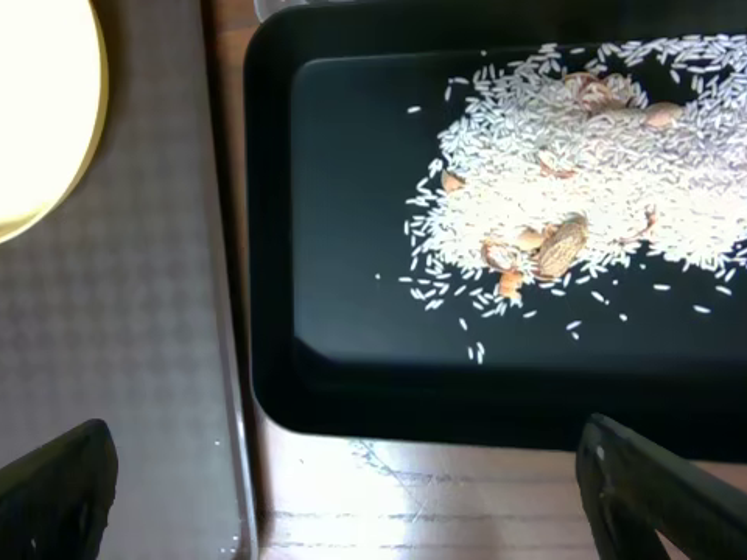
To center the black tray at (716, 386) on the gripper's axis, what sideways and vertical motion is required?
177 mm to the right, 72 mm down
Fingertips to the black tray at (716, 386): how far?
Roughly 226 mm
